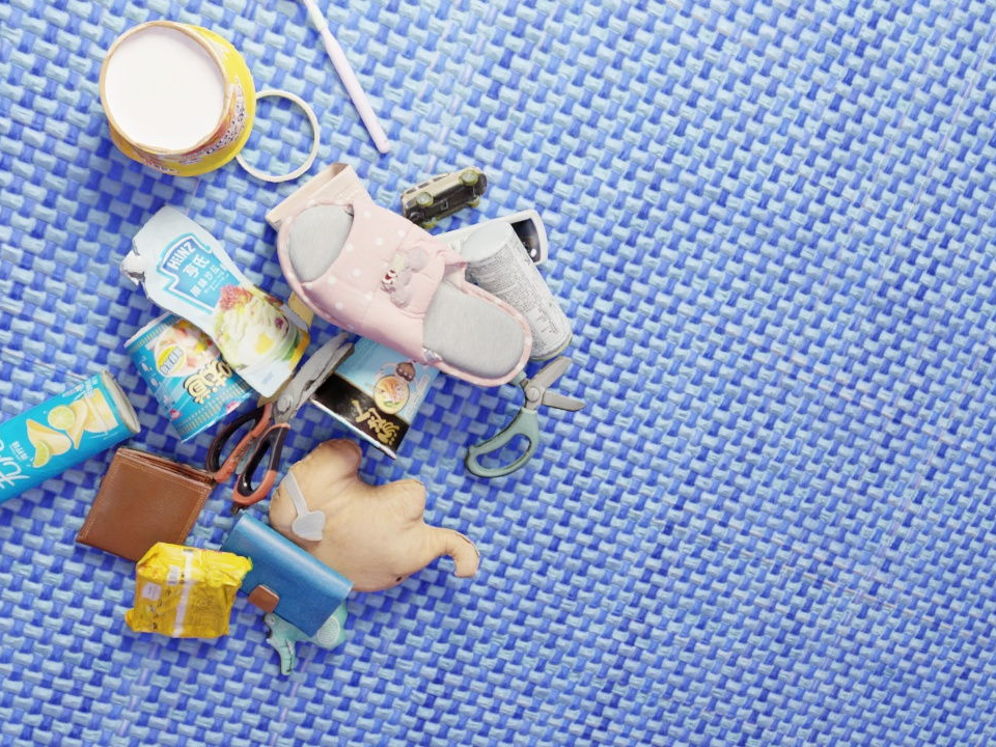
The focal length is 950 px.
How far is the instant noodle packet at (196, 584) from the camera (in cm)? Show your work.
Endpoints: (135, 568), (241, 584)
True span ≈ 10.7 cm
Span in the image = √((241 − 135)² + (584 − 568)²) = 107 px
Depth = focal length × true span ÷ span in the image = 950 × 10.7 ÷ 107 = 95.0 cm
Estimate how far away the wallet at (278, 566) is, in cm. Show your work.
Endpoints: (224, 537), (333, 612)
True span ≈ 13.4 cm
Span in the image = √((333 − 224)² + (612 − 537)²) = 132 px
Depth = focal length × true span ÷ span in the image = 950 × 13.4 ÷ 132 = 96.4 cm
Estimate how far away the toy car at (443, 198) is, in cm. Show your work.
Endpoints: (402, 215), (486, 177)
True span ≈ 9.1 cm
Span in the image = √((486 − 402)² + (215 − 177)²) = 92 px
Depth = focal length × true span ÷ span in the image = 950 × 9.1 ÷ 92 = 94.0 cm
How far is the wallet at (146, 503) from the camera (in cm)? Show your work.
Endpoints: (169, 459), (124, 559)
True span ≈ 10.9 cm
Span in the image = √((169 − 124)² + (559 − 459)²) = 110 px
Depth = focal length × true span ÷ span in the image = 950 × 10.9 ÷ 110 = 94.1 cm
